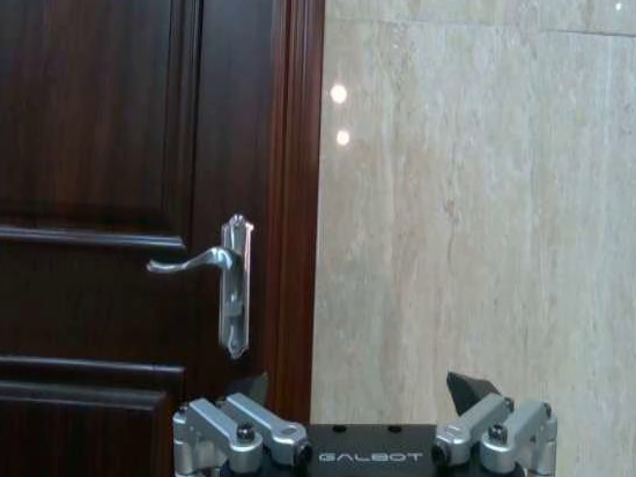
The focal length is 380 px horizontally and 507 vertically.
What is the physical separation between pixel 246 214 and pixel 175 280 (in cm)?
12.4

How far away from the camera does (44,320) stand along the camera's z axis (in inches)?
21.74

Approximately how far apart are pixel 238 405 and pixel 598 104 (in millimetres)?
472

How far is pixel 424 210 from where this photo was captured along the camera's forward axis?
0.422 metres

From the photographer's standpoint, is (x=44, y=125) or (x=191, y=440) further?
(x=44, y=125)

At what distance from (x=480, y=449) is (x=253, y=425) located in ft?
0.255

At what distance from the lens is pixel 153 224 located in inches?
21.59

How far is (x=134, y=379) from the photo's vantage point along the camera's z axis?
0.538 metres

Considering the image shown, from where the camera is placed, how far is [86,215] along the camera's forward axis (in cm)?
55.7

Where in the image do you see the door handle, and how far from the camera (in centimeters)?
(213, 256), 49.0 centimeters

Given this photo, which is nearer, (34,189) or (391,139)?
(391,139)

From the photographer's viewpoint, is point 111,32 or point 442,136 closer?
point 442,136

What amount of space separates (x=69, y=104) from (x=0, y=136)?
0.107 metres

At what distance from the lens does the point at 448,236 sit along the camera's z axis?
1.373ft

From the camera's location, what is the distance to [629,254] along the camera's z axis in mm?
403

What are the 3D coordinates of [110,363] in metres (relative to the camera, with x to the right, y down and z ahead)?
(-0.293, 0.133, 0.542)

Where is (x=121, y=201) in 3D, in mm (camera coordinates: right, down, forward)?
(-279, -39, 553)

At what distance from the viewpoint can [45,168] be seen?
22.21 inches
